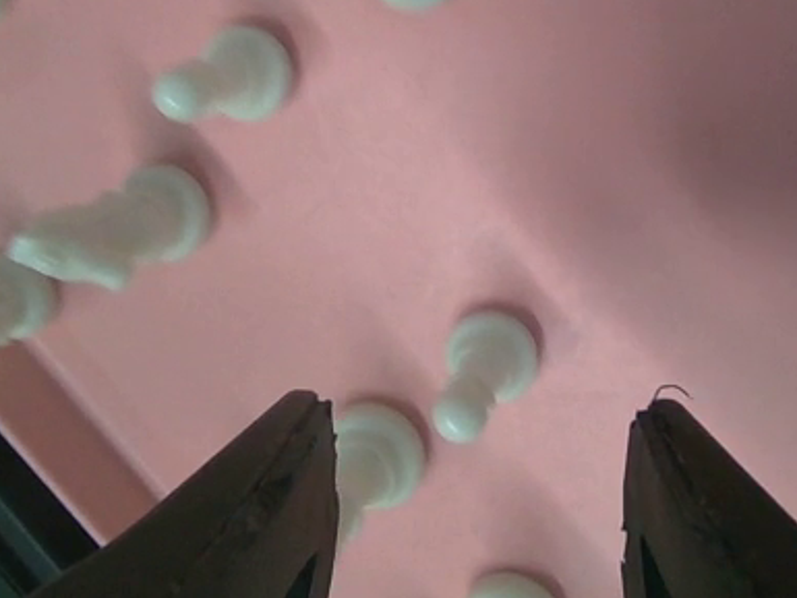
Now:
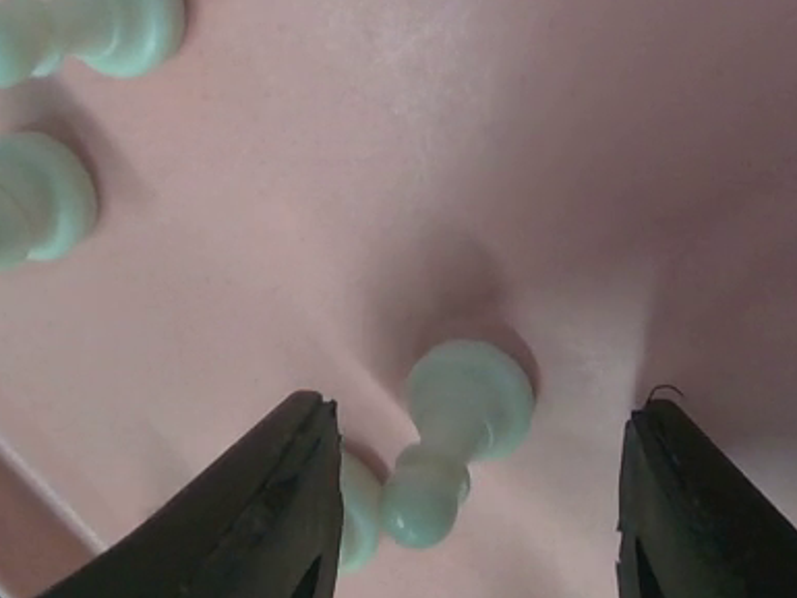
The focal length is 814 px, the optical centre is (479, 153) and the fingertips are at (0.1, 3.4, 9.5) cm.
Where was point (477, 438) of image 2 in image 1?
[496, 390]
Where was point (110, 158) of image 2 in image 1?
[225, 183]
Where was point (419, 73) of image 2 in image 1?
[459, 119]
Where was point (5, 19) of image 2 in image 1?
[190, 75]
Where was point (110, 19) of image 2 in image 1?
[246, 80]
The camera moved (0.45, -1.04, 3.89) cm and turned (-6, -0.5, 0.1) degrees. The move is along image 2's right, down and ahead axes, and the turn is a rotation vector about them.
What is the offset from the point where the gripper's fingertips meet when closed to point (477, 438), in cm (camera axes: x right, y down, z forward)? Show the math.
In image 1: (496, 390)
Lens distortion: small
Corrected for the turn = (496, 390) rotated by (6, 0.5, -0.1) degrees = (503, 300)
Parallax in y = 300 - 438 = -138 px
Pixels from centre = 300 - 153 = 147 px
Depth = (focal length · move down - pixels from centre · move ahead) / parallax = (814 · (-1.04) - 147 · 3.89) / (-138) = (-846.56 - 571.83) / (-138) = -1418.39 / (-138) = 10.3 cm
Right of the camera = (x - centre x) · depth / focal length = (477 - 479) · 10.3 / 814 = 0.0 cm
Down from the camera = (y - centre y) · depth / focal length = (438 - 153) · 10.3 / 814 = 3.6 cm
Offset = (right, down, depth) - fingertips = (0.0, 3.6, 10.3) - (0.1, 3.4, 9.5) = (-0.1, 0.2, 0.8) cm
Between the fingers? maybe
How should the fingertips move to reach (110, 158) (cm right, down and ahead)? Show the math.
In image 1: (225, 183)
Lens distortion: small
Corrected for the turn = (225, 183) rotated by (6, 0.5, -0.1) degrees = (232, 98)
Parallax in x = 232 - 110 = 122 px
Pixels from centre = 232 - 479 = -247 px
Depth = (focal length · move right - pixels from centre · move ahead) / parallax = (814 · 0.45 - (-247) · 3.89) / 122 = (366.3 - (-960.83)) / 122 = 1327.13 / 122 = 10.9 cm
Right of the camera = (x - centre x) · depth / focal length = (110 - 479) · 10.9 / 814 = -4.9 cm
Down from the camera = (y - centre y) · depth / focal length = (158 - 153) · 10.9 / 814 = 0.1 cm
Offset = (right, down, depth) - fingertips = (-4.9, 0.1, 10.9) - (0.1, 3.4, 9.5) = (-5.0, -3.3, 1.4) cm
Between the fingers? no
